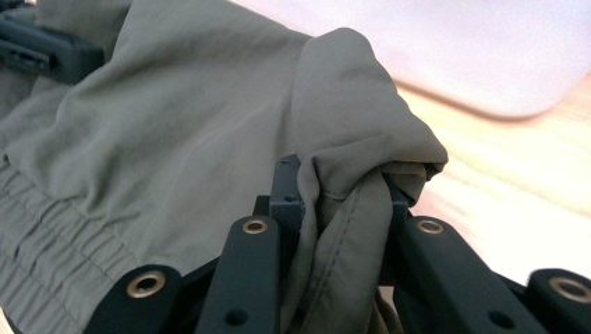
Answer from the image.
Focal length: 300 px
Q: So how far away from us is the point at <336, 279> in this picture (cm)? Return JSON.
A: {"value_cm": 7.0}
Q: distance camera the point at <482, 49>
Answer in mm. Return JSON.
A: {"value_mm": 215}
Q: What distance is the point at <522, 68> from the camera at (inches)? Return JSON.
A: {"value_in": 7.9}
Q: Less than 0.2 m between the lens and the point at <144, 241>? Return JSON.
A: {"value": true}
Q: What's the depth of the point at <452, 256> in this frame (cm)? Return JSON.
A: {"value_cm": 6.2}
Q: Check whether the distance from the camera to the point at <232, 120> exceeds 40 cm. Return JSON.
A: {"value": false}
